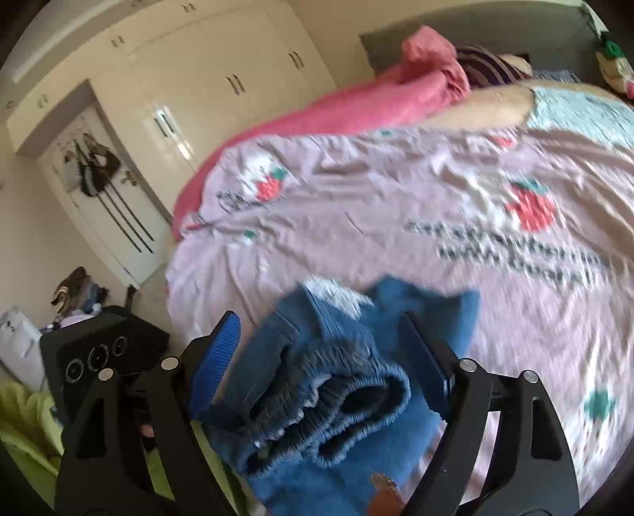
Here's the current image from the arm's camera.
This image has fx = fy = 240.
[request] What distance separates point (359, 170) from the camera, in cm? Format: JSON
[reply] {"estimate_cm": 47.8}
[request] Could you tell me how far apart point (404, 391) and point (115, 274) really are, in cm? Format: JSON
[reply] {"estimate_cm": 311.7}
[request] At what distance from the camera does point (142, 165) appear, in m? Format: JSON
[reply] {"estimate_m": 1.646}
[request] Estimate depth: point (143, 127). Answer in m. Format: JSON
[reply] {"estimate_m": 1.534}
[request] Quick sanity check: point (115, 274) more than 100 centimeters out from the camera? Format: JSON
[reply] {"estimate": true}
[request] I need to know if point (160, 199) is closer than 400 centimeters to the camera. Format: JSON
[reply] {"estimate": true}
